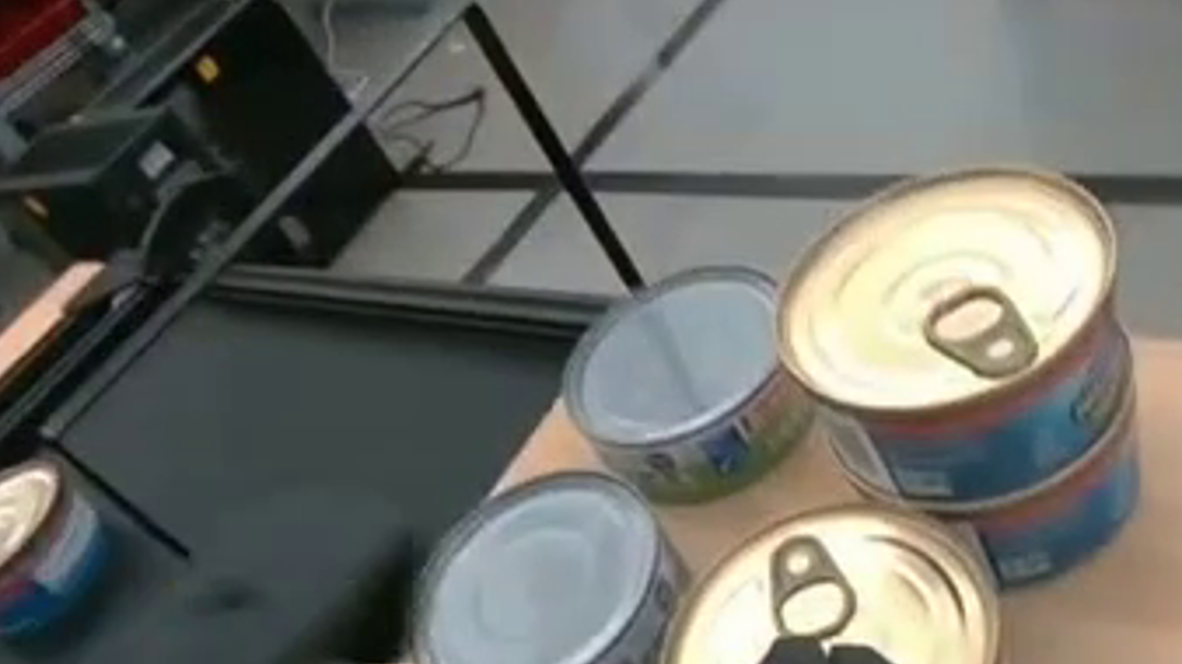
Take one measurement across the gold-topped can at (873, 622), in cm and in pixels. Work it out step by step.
Real size ~ 8.5 cm
Endpoints: (675, 624), (997, 621)
Size in the image = sqrt((997 - 675)**2 + (624 - 621)**2) = 322 px
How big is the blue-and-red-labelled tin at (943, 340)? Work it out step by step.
Real size ~ 7.9 cm
Endpoints: (785, 360), (1115, 320)
Size in the image = sqrt((1115 - 785)**2 + (360 - 320)**2) = 332 px
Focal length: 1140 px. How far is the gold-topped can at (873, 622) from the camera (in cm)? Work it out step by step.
Distance from the camera = focal length * real size / size in the image = 1140 * 8.5 / 322 = 30.1 cm
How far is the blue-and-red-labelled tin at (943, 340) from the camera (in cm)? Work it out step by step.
Distance from the camera = focal length * real size / size in the image = 1140 * 7.9 / 332 = 27.1 cm
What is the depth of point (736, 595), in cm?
30.1
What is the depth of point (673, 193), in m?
2.320
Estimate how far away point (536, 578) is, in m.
0.348
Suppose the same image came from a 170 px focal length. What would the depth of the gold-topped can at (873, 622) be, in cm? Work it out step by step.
Distance from the camera = focal length * real size / size in the image = 170 * 8.5 / 322 = 4.5 cm
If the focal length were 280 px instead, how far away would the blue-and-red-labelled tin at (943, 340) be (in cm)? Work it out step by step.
Distance from the camera = focal length * real size / size in the image = 280 * 7.9 / 332 = 6.7 cm
